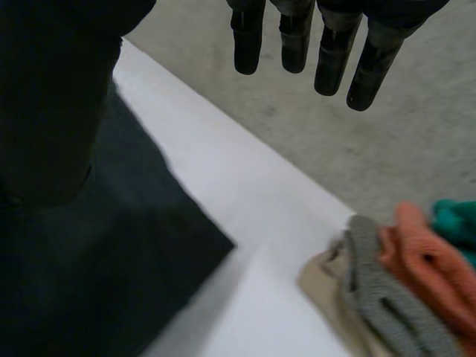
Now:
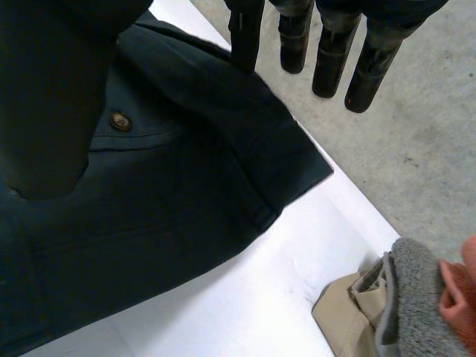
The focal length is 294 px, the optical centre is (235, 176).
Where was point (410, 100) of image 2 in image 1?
[340, 103]
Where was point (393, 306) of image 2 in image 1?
[351, 265]
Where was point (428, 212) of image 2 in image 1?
[374, 189]
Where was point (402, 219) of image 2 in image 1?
[356, 200]
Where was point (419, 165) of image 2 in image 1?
[360, 153]
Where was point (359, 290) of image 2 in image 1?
[328, 261]
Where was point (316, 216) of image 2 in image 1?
[286, 213]
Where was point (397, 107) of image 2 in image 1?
[331, 110]
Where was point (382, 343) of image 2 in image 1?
[349, 293]
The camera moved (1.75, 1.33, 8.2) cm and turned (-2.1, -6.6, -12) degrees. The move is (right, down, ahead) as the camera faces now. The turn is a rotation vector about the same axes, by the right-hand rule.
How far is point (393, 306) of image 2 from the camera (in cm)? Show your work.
Match in image 1: (351, 265)
Lens distortion: small
Without the rotation = (351, 265) rotated by (2.1, 6.6, 12) degrees = (369, 284)
Shift in x = 369 − 393 = -24 px
Pixels from centre = 369 − 235 = 134 px
Depth = (focal length × move right − pixels from centre × move ahead) ÷ shift = (294 × 1.75 − 134 × 8.2) ÷ (-24) = (514.5 − 1098.8) ÷ (-24) = -584.3 ÷ (-24) = 24.3 cm
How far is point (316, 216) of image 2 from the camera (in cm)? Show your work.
Match in image 1: (286, 213)
Lens distortion: small
Without the rotation = (286, 213) rotated by (2.1, 6.6, 12) degrees = (313, 217)
Shift in x = 313 − 316 = -3 px, too small to triangulate
Depth ≈ 38.8 cm
